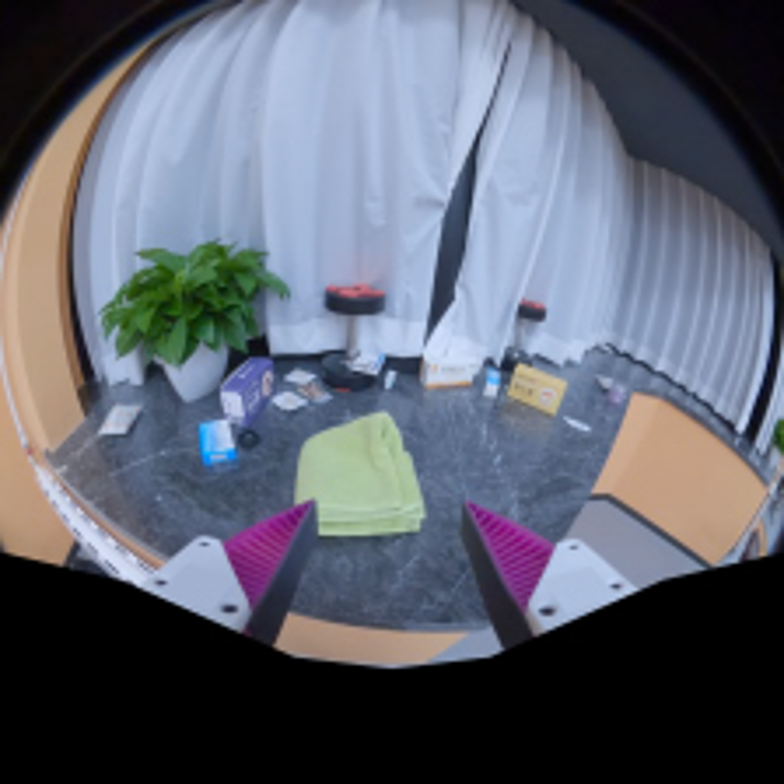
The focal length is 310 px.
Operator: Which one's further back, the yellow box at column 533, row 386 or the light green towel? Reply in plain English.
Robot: Farther: the yellow box
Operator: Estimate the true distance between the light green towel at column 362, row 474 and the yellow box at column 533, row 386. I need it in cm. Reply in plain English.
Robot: Looks like 63.0 cm.
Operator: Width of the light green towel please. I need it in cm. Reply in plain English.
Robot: Something like 19.2 cm.
